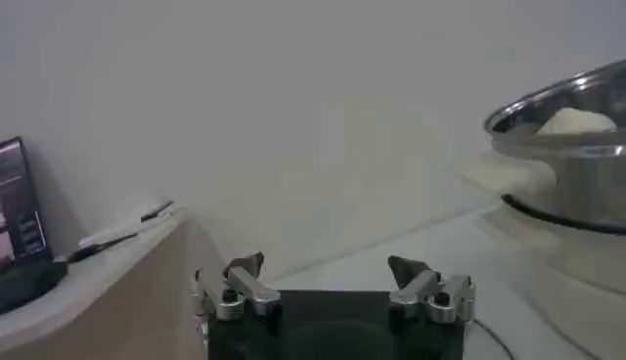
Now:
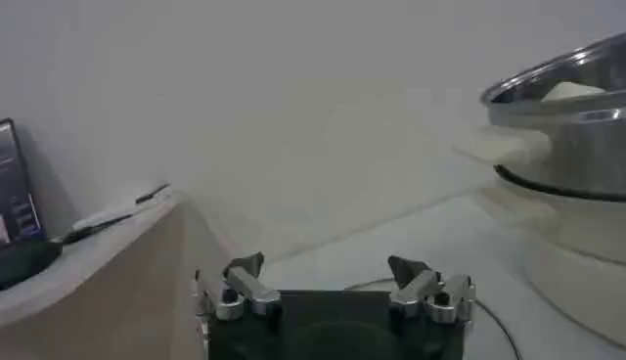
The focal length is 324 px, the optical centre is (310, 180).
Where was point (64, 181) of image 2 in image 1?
[70, 198]
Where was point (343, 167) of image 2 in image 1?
[347, 185]
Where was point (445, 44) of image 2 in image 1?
[447, 65]
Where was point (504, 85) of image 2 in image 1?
[506, 110]
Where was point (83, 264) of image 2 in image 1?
[89, 286]
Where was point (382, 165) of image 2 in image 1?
[386, 184]
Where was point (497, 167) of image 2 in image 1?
[502, 196]
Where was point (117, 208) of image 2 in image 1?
[123, 226]
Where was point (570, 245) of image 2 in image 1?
[576, 273]
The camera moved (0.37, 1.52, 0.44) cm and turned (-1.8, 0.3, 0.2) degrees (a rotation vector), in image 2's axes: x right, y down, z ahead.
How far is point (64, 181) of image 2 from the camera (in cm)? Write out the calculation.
Match in image 1: (70, 198)
Lens distortion: small
Corrected for the turn = (70, 198) rotated by (1.8, -0.3, -0.2) degrees = (68, 189)
Shift in y = 189 - 181 = 8 px, too small to triangulate
Depth ≈ 62.2 cm
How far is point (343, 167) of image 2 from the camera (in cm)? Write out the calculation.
Match in image 1: (347, 185)
Lens distortion: small
Corrected for the turn = (347, 185) rotated by (1.8, -0.3, -0.2) degrees = (345, 175)
Shift in y = 175 - 167 = 8 px, too small to triangulate
Depth ≈ 62.2 cm
